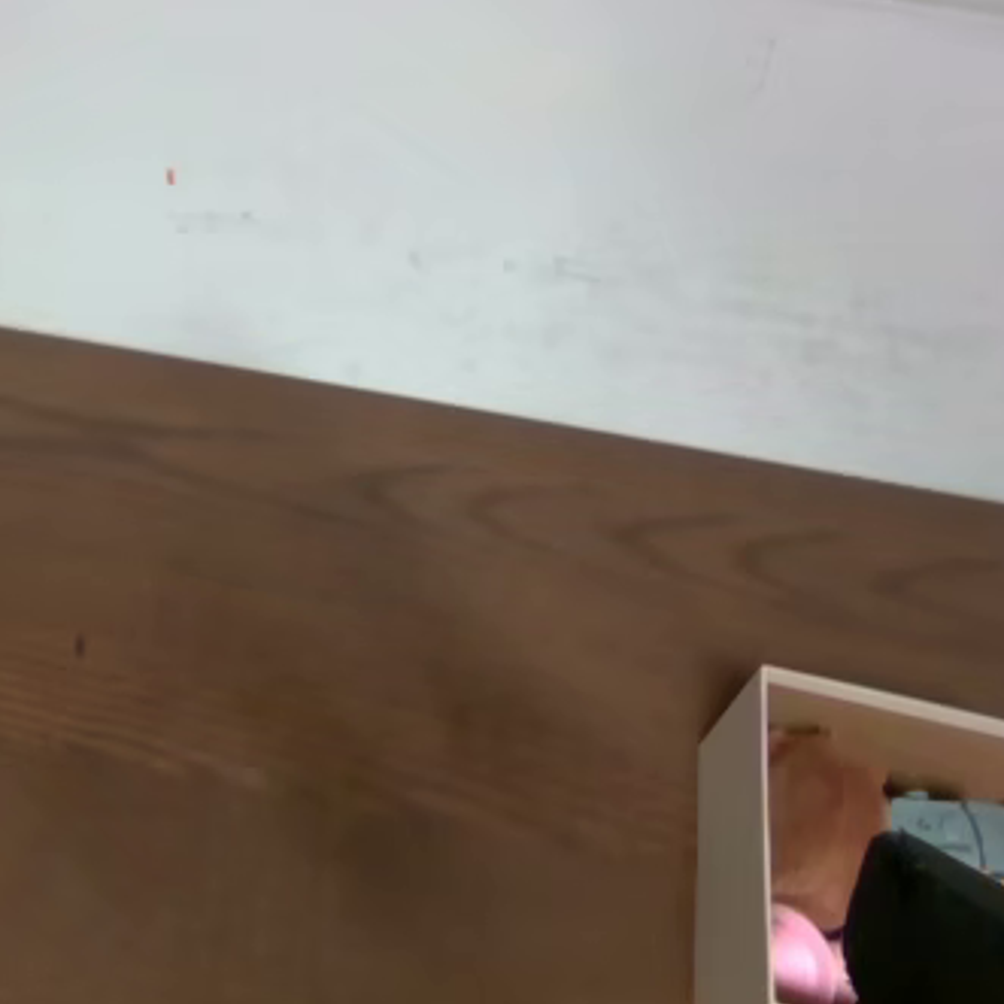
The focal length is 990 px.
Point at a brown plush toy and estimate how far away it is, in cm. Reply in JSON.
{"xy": [826, 790], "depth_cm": 52.6}
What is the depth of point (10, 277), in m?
0.77
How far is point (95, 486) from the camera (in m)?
0.72
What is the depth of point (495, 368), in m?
0.76
